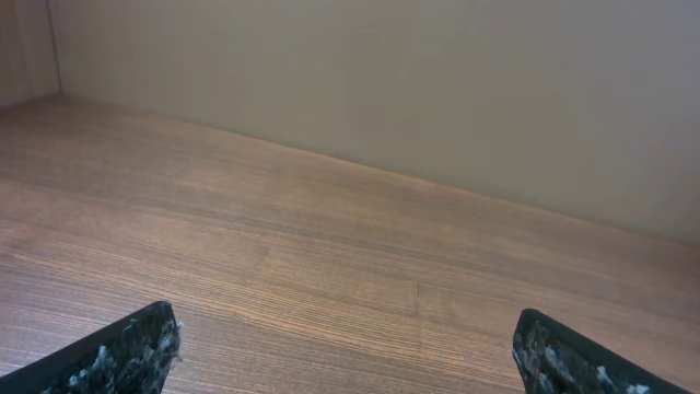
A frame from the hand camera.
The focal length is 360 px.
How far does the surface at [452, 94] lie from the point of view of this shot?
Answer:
The depth is 0.572 meters.
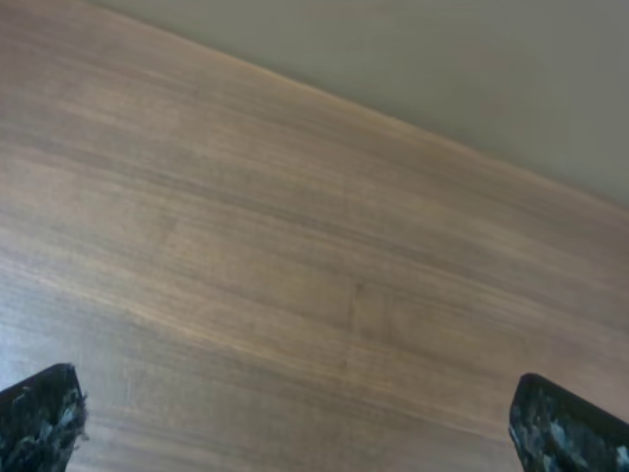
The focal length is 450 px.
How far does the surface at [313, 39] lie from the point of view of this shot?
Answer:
The depth is 0.550 meters.
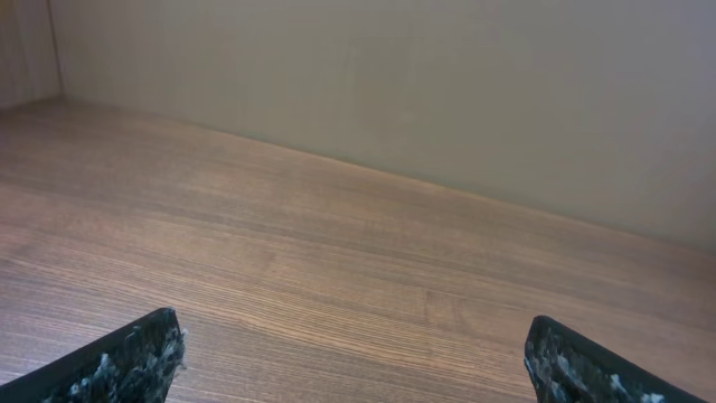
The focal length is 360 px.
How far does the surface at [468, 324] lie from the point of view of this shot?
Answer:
The depth is 0.352 meters.
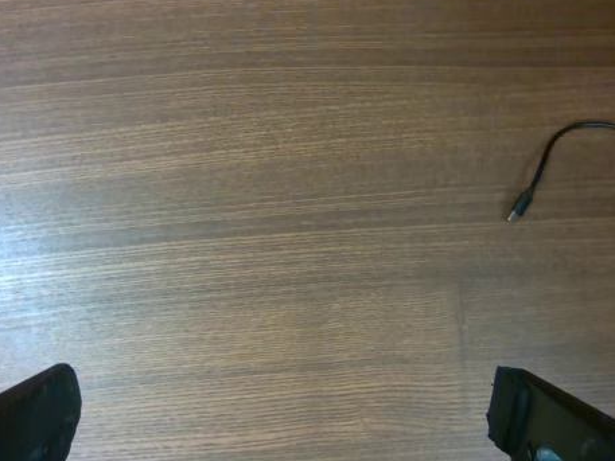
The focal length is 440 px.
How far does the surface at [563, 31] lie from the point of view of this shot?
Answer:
The depth is 0.351 meters.
